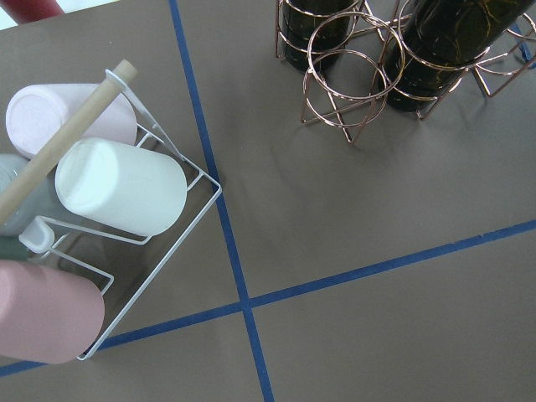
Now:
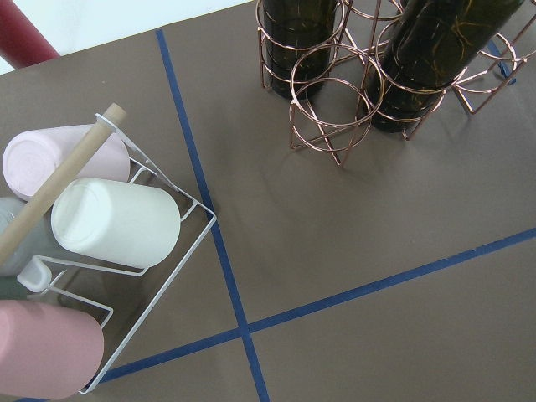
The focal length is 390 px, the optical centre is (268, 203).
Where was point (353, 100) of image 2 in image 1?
[369, 75]
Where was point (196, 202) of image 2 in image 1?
[202, 172]
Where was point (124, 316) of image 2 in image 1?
[125, 285]
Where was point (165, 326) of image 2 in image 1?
[165, 296]
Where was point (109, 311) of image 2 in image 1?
[109, 279]
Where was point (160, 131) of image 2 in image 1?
[167, 97]
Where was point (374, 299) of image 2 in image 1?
[378, 280]
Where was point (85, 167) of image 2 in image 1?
[92, 127]
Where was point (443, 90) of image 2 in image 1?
[465, 68]
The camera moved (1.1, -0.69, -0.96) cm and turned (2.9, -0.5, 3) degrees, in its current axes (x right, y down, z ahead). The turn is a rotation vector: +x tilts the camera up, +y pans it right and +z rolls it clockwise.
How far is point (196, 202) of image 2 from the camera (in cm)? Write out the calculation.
Same point in image 1: (202, 172)
Lens distortion: small
Corrected for the turn = (202, 172) rotated by (-2.9, 0.5, -3) degrees = (205, 195)
Disparity in x = 205 - 196 = 9 px, too small to triangulate
Depth by eye ≈ 44.6 cm
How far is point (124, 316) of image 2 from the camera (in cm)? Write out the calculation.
Same point in image 1: (125, 285)
Lens distortion: small
Corrected for the turn = (125, 285) rotated by (-2.9, 0.5, -3) degrees = (132, 313)
Disparity in x = 132 - 124 = 8 px, too small to triangulate
Depth by eye ≈ 42.2 cm
